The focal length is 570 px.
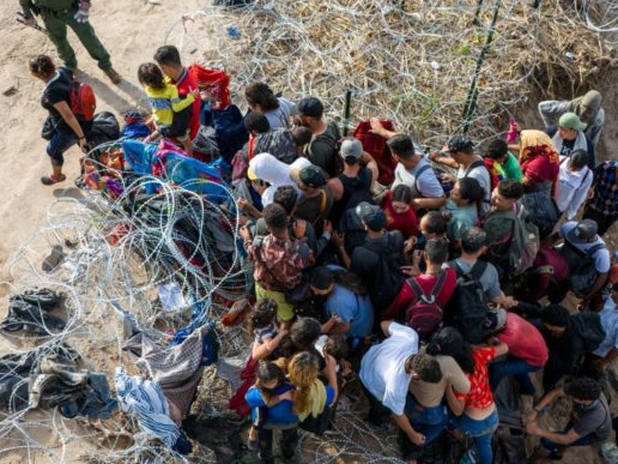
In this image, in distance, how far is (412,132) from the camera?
258 inches

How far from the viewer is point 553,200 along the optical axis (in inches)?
200

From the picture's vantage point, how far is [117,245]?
197 inches

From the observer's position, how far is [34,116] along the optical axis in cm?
697

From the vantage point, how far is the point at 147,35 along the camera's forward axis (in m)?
7.79

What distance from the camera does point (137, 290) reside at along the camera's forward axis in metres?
4.75

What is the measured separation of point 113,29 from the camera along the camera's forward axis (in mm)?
7903

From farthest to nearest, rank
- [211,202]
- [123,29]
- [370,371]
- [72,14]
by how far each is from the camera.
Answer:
[123,29], [72,14], [211,202], [370,371]

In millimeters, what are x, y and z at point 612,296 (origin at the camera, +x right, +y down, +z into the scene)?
(2410, 513, 4472)

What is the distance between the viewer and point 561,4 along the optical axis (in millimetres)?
7729

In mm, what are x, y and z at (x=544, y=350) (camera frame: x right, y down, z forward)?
(1732, 872, 4166)

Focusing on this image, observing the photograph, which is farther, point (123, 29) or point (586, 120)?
point (123, 29)

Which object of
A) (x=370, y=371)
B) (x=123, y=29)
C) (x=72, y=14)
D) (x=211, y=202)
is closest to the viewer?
(x=370, y=371)

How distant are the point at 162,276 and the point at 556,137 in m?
3.99

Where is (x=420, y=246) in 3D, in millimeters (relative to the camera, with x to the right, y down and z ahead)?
(902, 115, 4580)

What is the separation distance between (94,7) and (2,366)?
18.2 feet

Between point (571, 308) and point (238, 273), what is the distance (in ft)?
12.0

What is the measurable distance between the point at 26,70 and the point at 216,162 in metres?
3.72

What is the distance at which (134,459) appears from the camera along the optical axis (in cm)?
424

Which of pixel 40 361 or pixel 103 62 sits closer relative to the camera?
pixel 40 361

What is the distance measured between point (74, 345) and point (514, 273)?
3769mm

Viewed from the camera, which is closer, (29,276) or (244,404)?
(244,404)

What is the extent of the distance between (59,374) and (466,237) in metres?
3.20
